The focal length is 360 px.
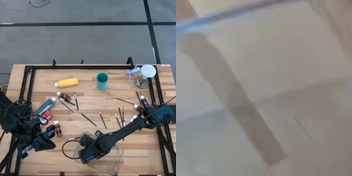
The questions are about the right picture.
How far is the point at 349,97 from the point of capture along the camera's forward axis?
14.1 cm

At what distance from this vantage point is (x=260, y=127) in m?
0.149

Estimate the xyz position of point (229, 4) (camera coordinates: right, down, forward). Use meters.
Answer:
(-0.013, -0.034, 0.159)

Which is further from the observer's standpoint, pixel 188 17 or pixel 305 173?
pixel 188 17

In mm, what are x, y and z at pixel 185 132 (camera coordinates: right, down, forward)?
(-32, 19, 157)

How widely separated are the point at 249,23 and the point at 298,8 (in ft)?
0.070

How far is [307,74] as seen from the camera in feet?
0.482

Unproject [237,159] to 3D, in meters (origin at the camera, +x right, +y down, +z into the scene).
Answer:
(-0.010, 0.030, 0.150)

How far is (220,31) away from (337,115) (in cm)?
6.0

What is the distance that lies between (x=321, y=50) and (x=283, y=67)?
0.017 m

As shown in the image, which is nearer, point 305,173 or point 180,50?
point 305,173

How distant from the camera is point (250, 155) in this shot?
149 millimetres

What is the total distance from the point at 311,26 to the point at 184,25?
0.054 metres

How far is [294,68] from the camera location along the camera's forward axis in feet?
0.488

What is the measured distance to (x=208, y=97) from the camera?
156mm

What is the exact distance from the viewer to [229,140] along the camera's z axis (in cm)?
15.1

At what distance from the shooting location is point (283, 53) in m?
0.151

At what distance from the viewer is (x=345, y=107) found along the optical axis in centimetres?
14.1

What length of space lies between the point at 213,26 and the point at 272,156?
0.195ft

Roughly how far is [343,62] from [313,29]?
18 millimetres
